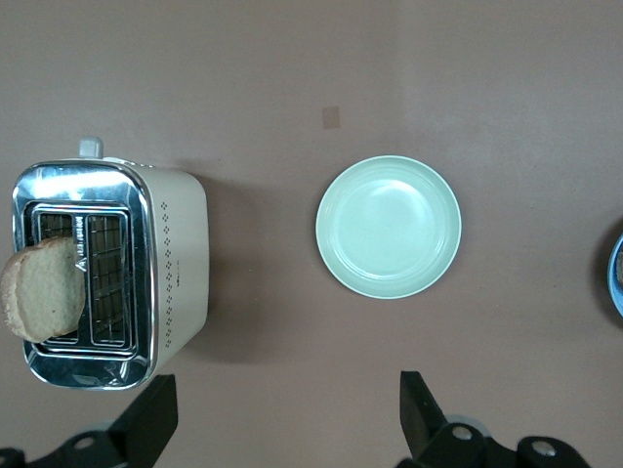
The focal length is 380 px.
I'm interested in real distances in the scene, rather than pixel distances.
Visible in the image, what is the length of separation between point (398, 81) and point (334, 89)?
89mm

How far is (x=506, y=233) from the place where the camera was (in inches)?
20.94

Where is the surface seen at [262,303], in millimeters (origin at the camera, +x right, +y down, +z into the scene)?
(-74, 104, 568)

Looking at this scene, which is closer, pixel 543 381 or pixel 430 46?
pixel 430 46

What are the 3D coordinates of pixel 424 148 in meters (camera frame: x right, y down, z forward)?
(0.158, -0.120, 0.529)

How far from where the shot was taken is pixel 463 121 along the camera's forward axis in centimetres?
52.1

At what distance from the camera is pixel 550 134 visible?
1.688ft

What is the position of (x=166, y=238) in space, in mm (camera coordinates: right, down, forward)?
(-159, 5, 416)

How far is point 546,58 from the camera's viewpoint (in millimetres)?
505

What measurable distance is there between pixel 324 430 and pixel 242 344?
186 mm

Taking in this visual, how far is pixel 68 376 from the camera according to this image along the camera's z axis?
1.333 feet

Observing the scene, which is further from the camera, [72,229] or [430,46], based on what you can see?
[430,46]

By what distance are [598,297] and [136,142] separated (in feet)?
2.315

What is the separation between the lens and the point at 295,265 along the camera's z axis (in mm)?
559

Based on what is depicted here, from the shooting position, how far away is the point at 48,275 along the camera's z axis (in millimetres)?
383

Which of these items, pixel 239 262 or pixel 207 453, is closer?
pixel 239 262

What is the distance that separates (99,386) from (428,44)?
1.923 feet

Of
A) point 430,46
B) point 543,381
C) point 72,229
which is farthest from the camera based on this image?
point 543,381

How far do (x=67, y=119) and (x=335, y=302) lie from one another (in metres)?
0.482

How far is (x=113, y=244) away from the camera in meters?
0.415

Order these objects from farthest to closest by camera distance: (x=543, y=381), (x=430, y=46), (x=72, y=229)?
(x=543, y=381)
(x=430, y=46)
(x=72, y=229)

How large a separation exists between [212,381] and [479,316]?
41.8cm

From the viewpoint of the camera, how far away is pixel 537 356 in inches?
21.48
